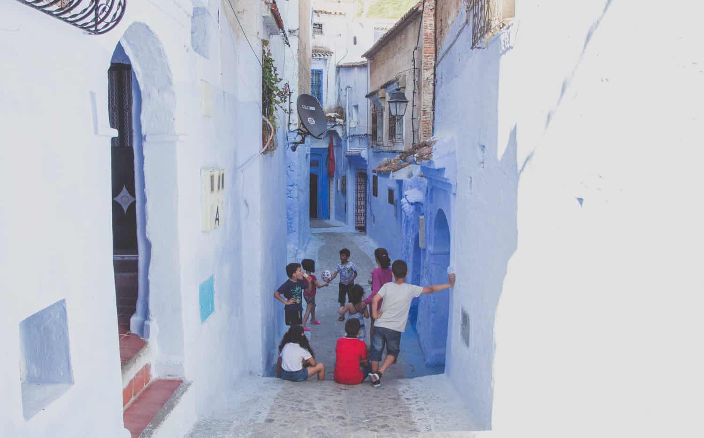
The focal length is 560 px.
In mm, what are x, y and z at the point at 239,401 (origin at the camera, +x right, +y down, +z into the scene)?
(-1098, 1782, 5520)

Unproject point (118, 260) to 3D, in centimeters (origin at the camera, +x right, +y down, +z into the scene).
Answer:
(-234, 42, 566)

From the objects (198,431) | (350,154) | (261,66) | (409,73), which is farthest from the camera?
(350,154)

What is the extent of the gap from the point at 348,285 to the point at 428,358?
184cm

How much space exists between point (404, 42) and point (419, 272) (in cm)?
624

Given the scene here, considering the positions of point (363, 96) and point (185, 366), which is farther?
point (363, 96)

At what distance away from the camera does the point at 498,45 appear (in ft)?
15.2

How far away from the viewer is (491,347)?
4.72 meters

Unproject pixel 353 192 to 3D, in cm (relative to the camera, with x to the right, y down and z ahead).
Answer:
(7, -108, 2311)

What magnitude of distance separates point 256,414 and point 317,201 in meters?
22.5

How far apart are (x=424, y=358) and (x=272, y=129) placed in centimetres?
441

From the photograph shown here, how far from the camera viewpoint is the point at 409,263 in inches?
438

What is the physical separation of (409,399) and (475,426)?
101 centimetres

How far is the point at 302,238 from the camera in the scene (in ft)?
55.1

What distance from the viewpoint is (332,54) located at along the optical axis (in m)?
24.5

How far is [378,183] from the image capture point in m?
18.6

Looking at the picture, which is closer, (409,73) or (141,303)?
(141,303)

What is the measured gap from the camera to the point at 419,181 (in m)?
11.0

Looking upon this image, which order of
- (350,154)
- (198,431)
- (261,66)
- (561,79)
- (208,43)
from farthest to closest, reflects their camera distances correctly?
1. (350,154)
2. (261,66)
3. (208,43)
4. (198,431)
5. (561,79)

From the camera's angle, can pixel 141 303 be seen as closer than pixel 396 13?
Yes

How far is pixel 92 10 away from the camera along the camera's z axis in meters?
2.51

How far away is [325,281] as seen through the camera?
8984 mm

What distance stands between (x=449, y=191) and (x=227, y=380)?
343 cm
